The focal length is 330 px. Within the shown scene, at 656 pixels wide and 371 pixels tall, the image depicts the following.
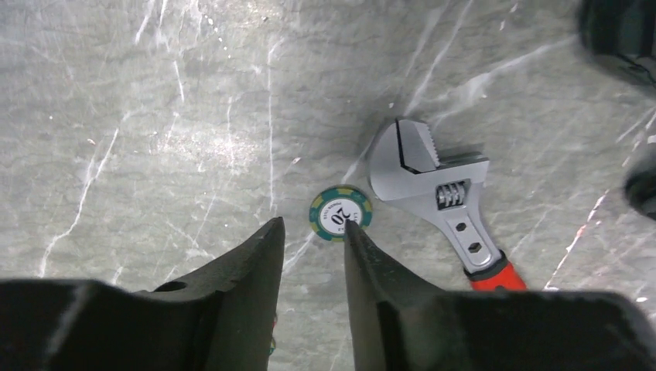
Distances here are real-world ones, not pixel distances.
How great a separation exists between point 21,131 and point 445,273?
27.7 centimetres

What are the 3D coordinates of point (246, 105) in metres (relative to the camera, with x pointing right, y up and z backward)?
(-0.044, 0.045, -0.181)

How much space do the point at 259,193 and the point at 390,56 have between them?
4.27 inches

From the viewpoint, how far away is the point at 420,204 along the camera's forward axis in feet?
0.655

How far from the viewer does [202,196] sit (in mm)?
205

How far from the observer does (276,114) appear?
0.184 meters

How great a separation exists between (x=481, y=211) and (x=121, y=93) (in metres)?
0.225

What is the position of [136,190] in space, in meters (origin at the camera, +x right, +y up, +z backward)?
(-0.116, -0.002, -0.201)

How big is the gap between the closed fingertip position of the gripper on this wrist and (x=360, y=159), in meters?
0.065

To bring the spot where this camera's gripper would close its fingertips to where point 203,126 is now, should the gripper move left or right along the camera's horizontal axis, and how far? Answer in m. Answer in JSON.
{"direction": "left", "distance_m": 0.063}

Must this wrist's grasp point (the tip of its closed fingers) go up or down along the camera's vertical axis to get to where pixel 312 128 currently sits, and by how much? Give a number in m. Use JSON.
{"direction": "up", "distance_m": 0.051}

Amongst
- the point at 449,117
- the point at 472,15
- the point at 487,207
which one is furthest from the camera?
the point at 487,207

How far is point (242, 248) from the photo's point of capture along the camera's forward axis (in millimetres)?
105

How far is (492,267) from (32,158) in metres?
0.291

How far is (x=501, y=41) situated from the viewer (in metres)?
0.172

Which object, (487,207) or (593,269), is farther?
(593,269)

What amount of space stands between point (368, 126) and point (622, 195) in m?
0.178

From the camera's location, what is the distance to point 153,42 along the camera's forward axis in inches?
6.51

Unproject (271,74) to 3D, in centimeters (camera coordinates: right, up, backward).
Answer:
(-2.9, 5.9, -17.5)

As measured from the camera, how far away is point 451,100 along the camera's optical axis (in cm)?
18.5

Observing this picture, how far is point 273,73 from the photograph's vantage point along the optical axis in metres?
0.175

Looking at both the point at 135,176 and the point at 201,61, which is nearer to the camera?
the point at 201,61

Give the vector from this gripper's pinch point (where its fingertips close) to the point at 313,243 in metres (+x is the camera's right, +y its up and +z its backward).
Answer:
(-0.003, -0.020, -0.075)

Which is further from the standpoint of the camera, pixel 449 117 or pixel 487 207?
pixel 487 207

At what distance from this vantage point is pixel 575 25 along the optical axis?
0.170 meters

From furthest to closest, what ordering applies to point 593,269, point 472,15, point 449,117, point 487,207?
point 593,269, point 487,207, point 449,117, point 472,15

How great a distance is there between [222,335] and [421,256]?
190mm
